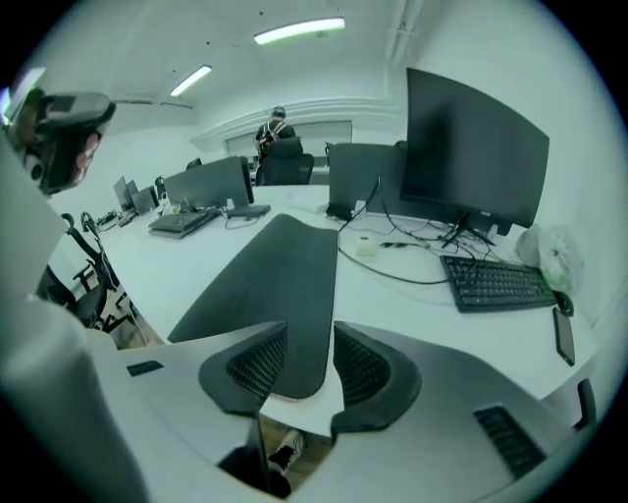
Query: Checking: how far is the spot at (326, 120) from my camera right now (cm)?
Result: Looks like 258.7 cm.
Query: What distance separates the spot at (309, 292) from the camera (cm)?
Result: It's roughly 24.8 cm from the lens.
Query: Is the spot at (319, 345) in front of the spot at (177, 235), as seen from the camera?
Result: yes
Query: I want the depth gap: how far behind the spot at (380, 214) is the spot at (361, 135) (cm)?
Result: Estimated 204.4 cm.
Query: What's the depth of the spot at (199, 245) in this frame (cm)?
Result: It's 41.7 cm away.
Query: What is the distance between the spot at (380, 214) and the spot at (309, 292), measured point to point (cm)?
Result: Somewhere around 42.7 cm.
Query: how far between the spot at (199, 245) and the spot at (319, 345)
Give it in cm.
Result: Around 47.1 cm, point to point.
